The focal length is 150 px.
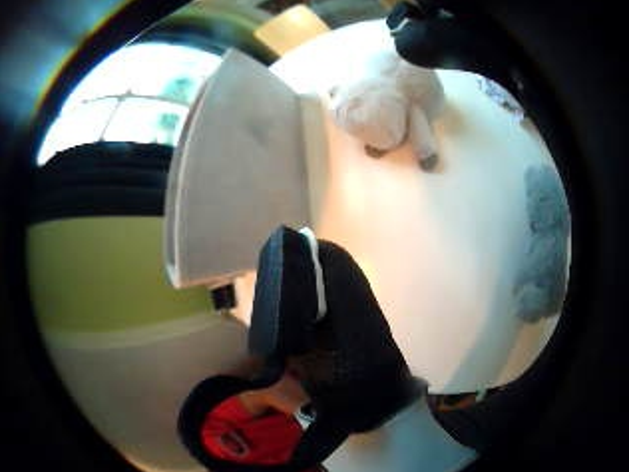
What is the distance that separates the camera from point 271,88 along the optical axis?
162mm

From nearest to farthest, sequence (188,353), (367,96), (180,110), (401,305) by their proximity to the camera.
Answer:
(367,96), (401,305), (188,353), (180,110)

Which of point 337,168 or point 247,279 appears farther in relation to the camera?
point 247,279

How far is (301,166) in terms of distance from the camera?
0.200 m

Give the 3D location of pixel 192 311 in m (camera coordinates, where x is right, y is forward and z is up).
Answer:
(-0.365, 0.354, -0.249)

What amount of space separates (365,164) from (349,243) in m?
0.094

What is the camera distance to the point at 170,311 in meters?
0.296

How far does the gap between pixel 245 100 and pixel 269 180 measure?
0.343 ft

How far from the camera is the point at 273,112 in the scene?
16.3cm

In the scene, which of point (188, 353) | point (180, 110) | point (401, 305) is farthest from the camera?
point (180, 110)

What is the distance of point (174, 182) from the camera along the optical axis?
0.756 feet

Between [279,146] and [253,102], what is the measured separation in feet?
0.217

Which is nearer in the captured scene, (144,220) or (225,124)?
(225,124)

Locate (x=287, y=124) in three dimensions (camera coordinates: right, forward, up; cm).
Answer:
(-3.1, 18.4, 15.8)

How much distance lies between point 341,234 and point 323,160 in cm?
10.0

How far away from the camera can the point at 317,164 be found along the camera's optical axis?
200 mm

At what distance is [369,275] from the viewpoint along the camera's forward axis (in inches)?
6.68

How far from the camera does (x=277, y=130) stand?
0.548 feet

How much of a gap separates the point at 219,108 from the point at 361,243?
20.5 centimetres

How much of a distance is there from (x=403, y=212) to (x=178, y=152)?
1.437ft

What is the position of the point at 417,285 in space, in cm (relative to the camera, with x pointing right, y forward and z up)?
(10.6, 14.2, -5.1)

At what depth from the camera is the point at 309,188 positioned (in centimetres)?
20.7

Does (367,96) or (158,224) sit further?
(158,224)
